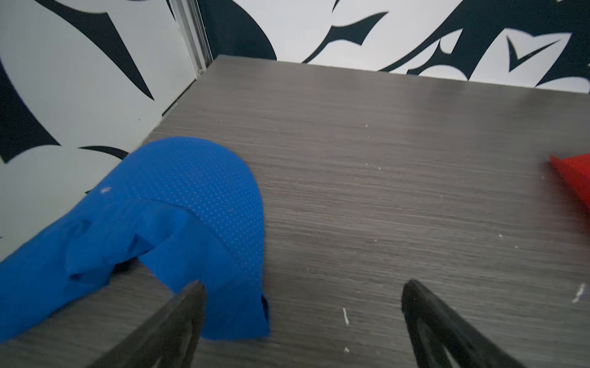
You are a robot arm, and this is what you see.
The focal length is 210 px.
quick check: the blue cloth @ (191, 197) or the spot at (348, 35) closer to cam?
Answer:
The blue cloth @ (191, 197).
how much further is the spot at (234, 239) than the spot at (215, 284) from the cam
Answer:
0.023 metres.
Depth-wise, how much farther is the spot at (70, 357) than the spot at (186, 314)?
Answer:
0.051 metres.
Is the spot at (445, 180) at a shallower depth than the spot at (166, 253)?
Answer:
No.
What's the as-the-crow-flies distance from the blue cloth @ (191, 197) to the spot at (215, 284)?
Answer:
0.065 metres.
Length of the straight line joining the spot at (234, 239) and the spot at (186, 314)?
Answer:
0.071 metres.
